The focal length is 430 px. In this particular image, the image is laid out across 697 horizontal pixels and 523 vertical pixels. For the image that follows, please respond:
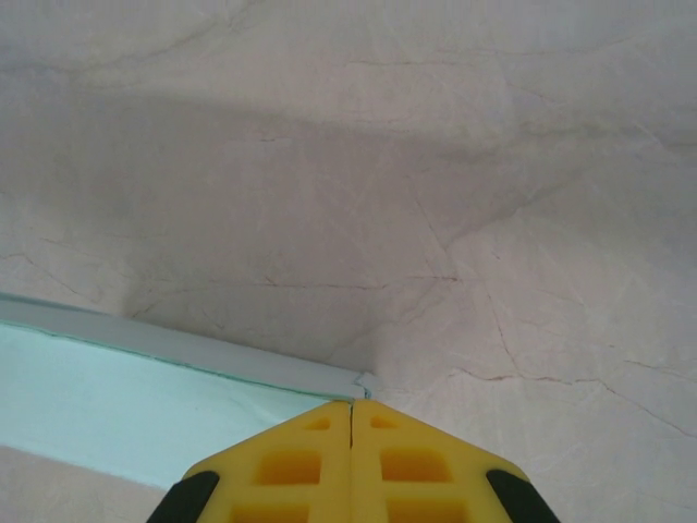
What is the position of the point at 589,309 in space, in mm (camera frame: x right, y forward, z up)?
(119, 206, -23)

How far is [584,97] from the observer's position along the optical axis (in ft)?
0.683

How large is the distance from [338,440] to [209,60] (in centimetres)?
23.9

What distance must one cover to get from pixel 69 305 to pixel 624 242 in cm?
31.0

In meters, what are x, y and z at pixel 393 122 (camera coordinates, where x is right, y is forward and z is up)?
(0.026, 0.225, 0.074)

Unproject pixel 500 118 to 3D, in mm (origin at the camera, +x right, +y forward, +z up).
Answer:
(79, 215, 73)

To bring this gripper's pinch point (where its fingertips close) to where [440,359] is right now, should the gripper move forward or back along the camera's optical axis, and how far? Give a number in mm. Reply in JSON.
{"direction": "forward", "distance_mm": 126}

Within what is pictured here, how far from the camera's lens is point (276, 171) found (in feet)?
0.776

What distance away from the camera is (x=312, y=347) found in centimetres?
23.1

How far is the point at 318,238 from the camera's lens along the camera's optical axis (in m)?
0.231

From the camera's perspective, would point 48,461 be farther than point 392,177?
Yes

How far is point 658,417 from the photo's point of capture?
20.0 centimetres

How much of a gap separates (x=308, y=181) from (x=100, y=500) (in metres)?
0.225

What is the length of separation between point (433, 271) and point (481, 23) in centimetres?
13.0

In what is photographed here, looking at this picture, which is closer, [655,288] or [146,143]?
[655,288]

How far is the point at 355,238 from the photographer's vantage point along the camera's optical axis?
0.747 feet

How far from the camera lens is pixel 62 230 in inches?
10.28

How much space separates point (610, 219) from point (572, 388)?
8.4 cm

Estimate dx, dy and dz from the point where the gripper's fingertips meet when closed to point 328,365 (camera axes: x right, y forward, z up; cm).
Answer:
(-1.0, 13.6, -2.0)

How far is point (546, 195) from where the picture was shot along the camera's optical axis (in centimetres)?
21.1

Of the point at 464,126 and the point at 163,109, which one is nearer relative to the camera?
the point at 464,126

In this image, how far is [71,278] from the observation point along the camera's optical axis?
0.851ft

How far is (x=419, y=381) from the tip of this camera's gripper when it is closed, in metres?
0.135

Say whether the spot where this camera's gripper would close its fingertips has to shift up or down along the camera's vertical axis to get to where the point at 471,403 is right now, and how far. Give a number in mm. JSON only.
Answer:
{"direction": "down", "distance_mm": 36}

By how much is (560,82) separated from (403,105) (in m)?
0.078
